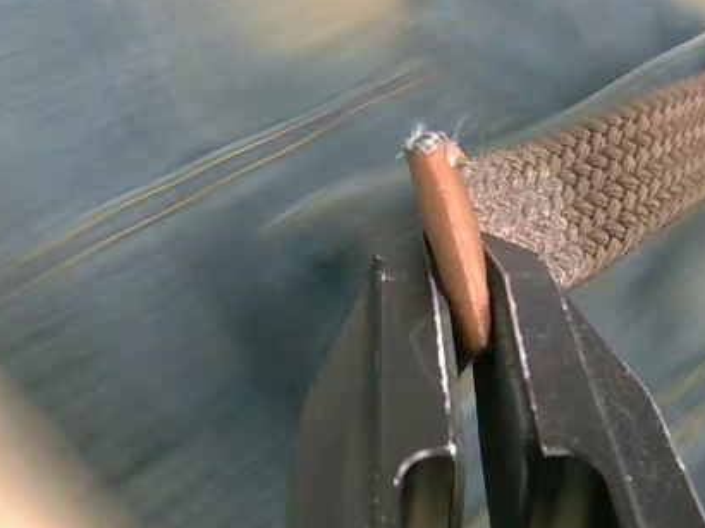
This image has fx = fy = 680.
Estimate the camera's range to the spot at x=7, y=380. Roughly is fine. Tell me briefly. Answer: The depth of the spot at x=7, y=380 is 13 centimetres.
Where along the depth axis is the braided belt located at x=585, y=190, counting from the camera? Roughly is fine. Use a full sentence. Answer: The depth of the braided belt located at x=585, y=190 is 14 centimetres.
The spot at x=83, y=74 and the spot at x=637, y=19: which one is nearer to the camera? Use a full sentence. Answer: For the spot at x=83, y=74 versus the spot at x=637, y=19, closer to the camera is the spot at x=83, y=74.
